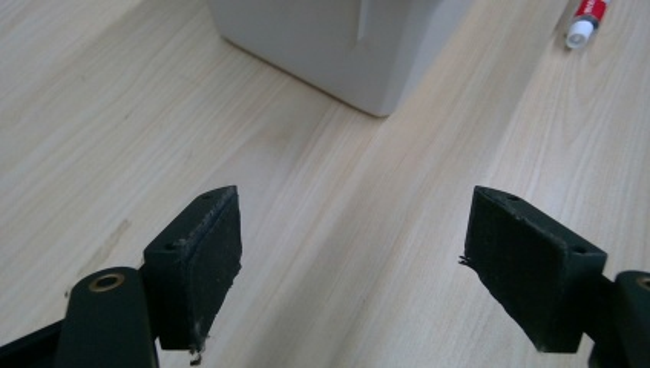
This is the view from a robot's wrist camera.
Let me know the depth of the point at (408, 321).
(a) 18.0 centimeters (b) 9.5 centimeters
a
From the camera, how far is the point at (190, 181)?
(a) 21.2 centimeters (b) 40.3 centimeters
a
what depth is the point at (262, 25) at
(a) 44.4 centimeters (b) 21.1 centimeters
b
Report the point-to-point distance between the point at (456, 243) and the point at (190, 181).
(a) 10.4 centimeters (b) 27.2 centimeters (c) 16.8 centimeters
c
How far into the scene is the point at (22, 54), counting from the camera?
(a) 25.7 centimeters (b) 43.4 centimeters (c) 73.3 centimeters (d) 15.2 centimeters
a
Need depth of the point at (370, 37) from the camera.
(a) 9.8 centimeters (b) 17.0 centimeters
b
